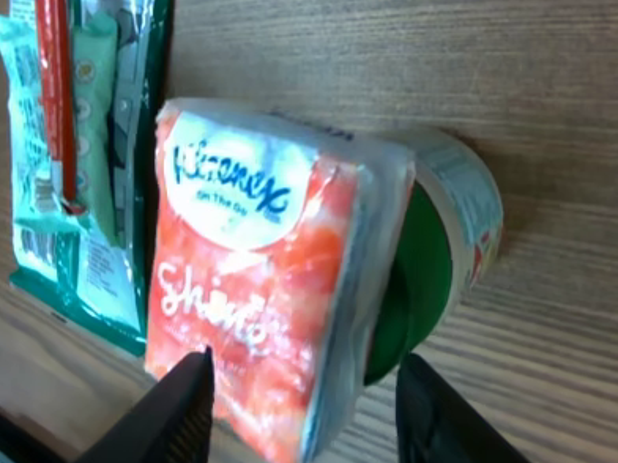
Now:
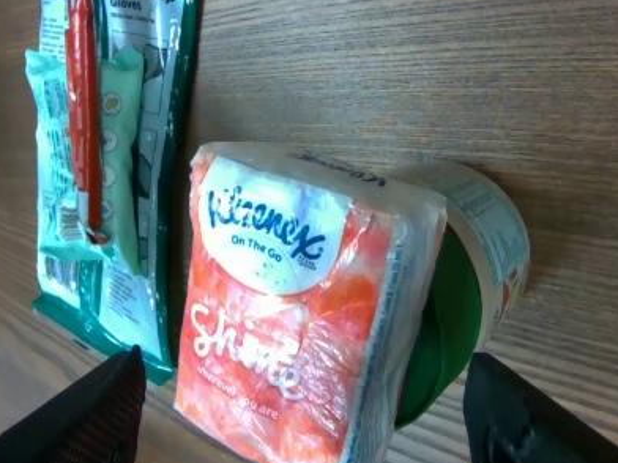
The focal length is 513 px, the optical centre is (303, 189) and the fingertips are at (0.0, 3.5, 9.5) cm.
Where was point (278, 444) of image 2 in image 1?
[245, 401]
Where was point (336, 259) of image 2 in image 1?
[301, 211]
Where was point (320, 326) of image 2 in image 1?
[286, 280]
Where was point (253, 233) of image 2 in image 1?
[218, 188]
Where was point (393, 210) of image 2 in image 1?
[358, 161]
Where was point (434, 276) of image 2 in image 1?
[402, 230]
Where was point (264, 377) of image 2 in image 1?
[231, 334]
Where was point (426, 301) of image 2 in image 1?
[394, 255]
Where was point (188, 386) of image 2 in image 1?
[158, 347]
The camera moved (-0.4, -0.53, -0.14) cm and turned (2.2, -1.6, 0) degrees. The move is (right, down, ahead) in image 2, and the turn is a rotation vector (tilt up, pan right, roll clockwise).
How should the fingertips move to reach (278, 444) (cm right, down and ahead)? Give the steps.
Match in image 1: (245, 401)
Lens distortion: small
With the camera's turn undone = (245, 401) rotated by (-2.2, 1.6, 0) degrees = (259, 424)
Shift in y = 424 − 444 = -20 px
Pixels from centre = 424 − 189 = 235 px
Depth = (focal length × move down − pixels from centre × move ahead) ÷ shift = (513 × (-0.53) − 235 × (-0.14)) ÷ (-20) = (-271.89 − (-32.9)) ÷ (-20) = -238.99 ÷ (-20) = 11.9 cm
Right of the camera = (x − centre x) × depth ÷ focal length = (278 − 303) × 11.9 ÷ 513 = -0.6 cm
Down from the camera = (y − centre y) × depth ÷ focal length = (444 − 189) × 11.9 ÷ 513 = 5.9 cm
Offset = (right, down, depth) − fingertips = (-0.6, 5.9, 11.9) − (0.0, 3.5, 9.5) = (-0.6, 2.4, 2.4) cm
Between the fingers? no
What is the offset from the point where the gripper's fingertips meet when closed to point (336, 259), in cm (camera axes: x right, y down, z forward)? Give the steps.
Match in image 1: (301, 211)
Lens distortion: small
With the camera's turn undone = (301, 211) rotated by (-2.2, 1.6, 0) degrees = (315, 231)
Shift in y = 231 − 259 = -28 px
Pixels from centre = 231 − 189 = 42 px
Depth = (focal length × move down − pixels from centre × move ahead) ÷ shift = (513 × (-0.53) − 42 × (-0.14)) ÷ (-28) = (-271.89 − (-5.88)) ÷ (-28) = -266.01 ÷ (-28) = 9.5 cm
Right of the camera = (x − centre x) × depth ÷ focal length = (336 − 303) × 9.5 ÷ 513 = 0.6 cm
Down from the camera = (y − centre y) × depth ÷ focal length = (259 − 189) × 9.5 ÷ 513 = 1.3 cm
Offset = (right, down, depth) − fingertips = (0.6, 1.3, 9.5) − (0.0, 3.5, 9.5) = (0.6, -2.2, 0.0) cm
Between the fingers? no
